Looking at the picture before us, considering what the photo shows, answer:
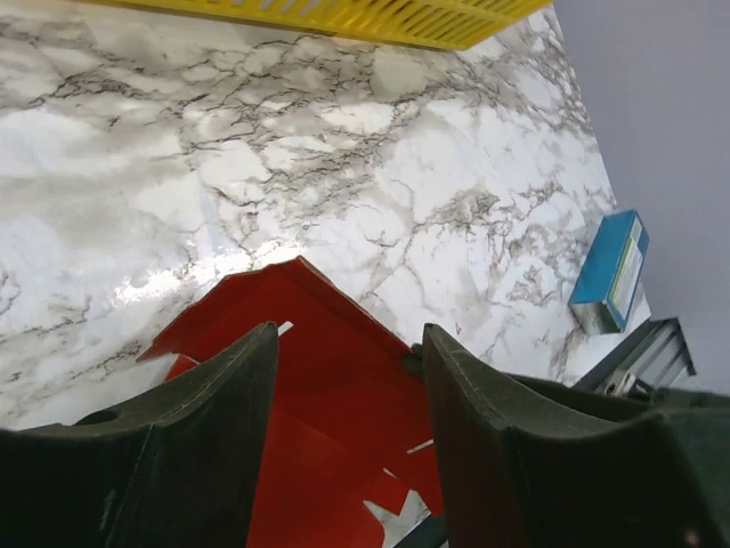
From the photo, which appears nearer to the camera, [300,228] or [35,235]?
[35,235]

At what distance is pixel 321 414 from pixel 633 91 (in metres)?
0.63

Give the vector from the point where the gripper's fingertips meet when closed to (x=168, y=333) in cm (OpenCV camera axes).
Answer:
(-8.9, 0.7, 6.3)

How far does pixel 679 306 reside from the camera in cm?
64.6

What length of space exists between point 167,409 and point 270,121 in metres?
0.25

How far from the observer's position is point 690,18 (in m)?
0.55

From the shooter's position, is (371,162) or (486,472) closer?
(486,472)

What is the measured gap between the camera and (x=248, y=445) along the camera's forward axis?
115mm

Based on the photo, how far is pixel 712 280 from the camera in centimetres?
60.7

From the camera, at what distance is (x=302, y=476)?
0.815ft

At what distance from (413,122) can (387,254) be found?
5.04 inches

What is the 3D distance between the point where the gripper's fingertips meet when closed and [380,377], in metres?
0.08

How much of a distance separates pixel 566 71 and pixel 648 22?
0.369 ft

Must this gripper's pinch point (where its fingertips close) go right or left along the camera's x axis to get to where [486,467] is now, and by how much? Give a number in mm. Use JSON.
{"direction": "right", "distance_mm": 26}

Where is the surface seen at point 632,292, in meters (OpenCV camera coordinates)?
(0.300, 0.015, 0.503)

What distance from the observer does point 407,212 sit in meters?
0.35

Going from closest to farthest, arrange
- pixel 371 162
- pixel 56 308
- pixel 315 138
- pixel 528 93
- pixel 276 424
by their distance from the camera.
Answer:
1. pixel 56 308
2. pixel 276 424
3. pixel 315 138
4. pixel 371 162
5. pixel 528 93

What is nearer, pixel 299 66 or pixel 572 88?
pixel 299 66

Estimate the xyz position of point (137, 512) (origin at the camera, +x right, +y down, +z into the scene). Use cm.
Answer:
(-3.3, 3.3, 6.3)

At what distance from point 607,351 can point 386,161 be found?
0.37 m

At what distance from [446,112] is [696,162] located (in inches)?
15.68

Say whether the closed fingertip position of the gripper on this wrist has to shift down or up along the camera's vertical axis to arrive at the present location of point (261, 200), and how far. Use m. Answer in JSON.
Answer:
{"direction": "up", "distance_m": 0.067}

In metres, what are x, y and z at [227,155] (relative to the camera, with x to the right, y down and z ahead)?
(-0.084, -0.074, 0.265)

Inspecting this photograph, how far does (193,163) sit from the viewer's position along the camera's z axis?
251mm

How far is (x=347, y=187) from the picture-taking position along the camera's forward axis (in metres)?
0.32

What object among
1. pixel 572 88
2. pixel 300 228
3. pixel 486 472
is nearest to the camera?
pixel 486 472

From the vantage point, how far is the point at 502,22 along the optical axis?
0.38m
